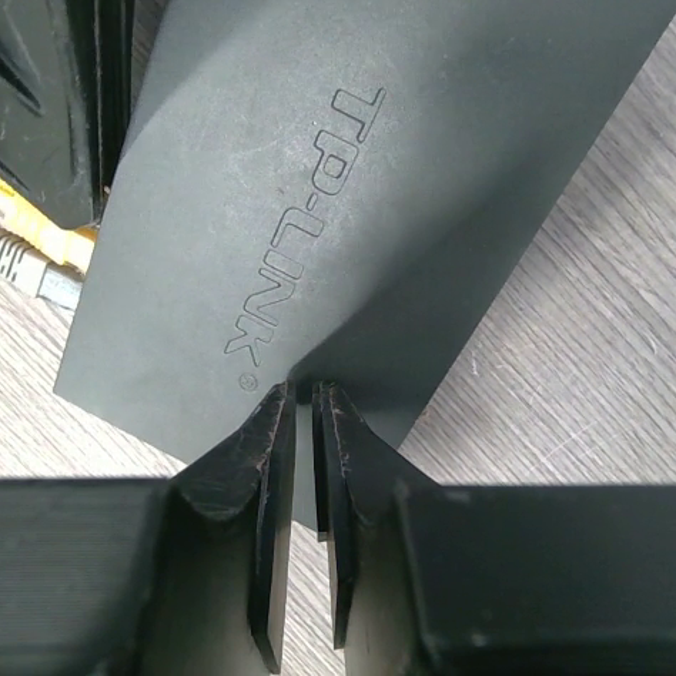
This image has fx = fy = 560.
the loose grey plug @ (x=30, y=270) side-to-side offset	7.7 centimetres to the left
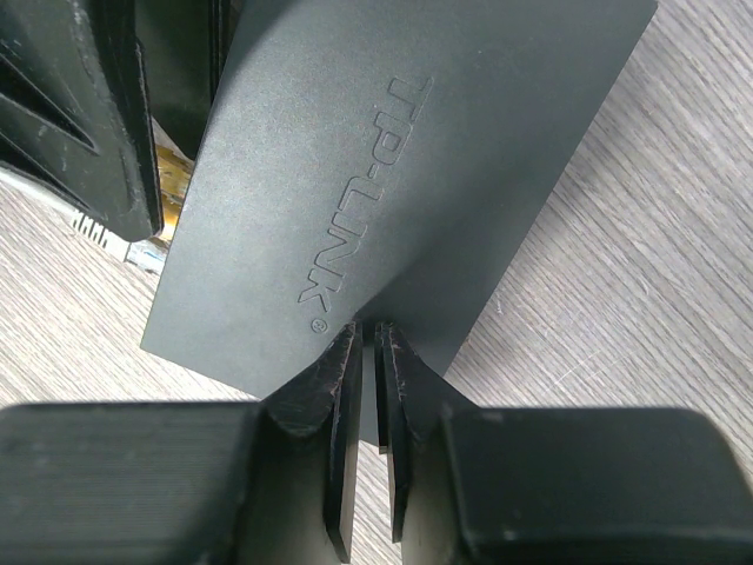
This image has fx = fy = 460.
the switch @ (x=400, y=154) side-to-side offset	0.9 centimetres to the right
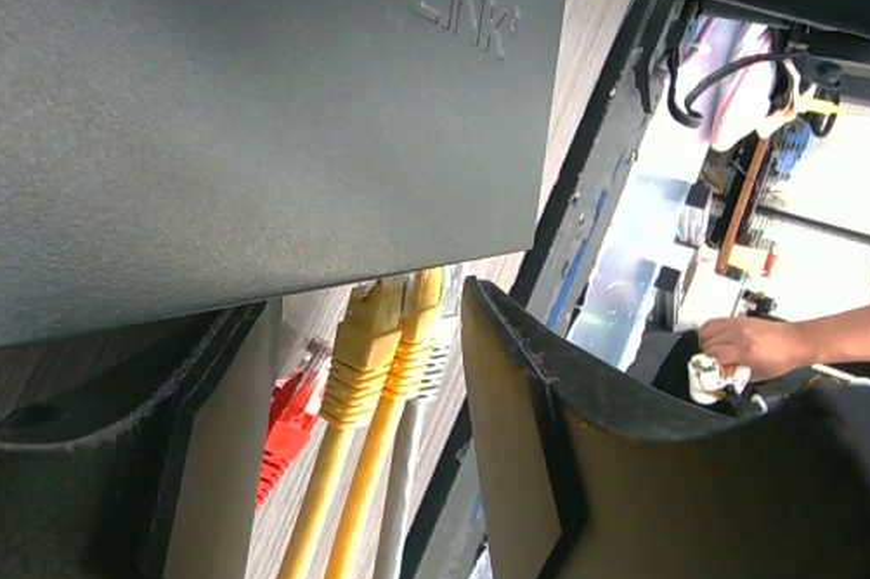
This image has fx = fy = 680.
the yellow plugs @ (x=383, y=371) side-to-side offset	0.4 centimetres to the right
